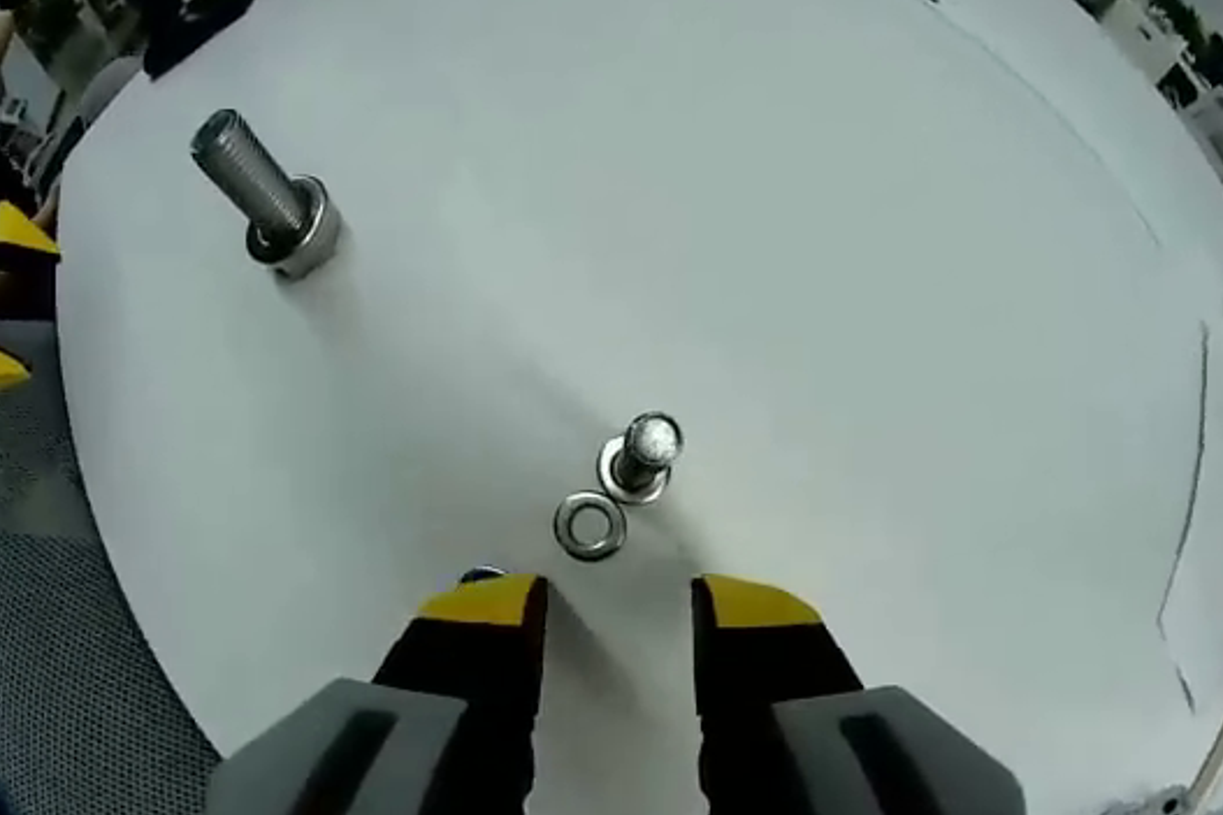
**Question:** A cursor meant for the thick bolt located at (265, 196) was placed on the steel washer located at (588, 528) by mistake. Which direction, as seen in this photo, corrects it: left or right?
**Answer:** left

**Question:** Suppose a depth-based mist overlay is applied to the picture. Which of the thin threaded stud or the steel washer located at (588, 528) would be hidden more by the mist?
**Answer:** the steel washer

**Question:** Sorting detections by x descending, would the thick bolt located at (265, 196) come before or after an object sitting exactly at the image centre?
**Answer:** after

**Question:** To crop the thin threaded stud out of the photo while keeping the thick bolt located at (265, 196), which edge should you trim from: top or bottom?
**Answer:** bottom

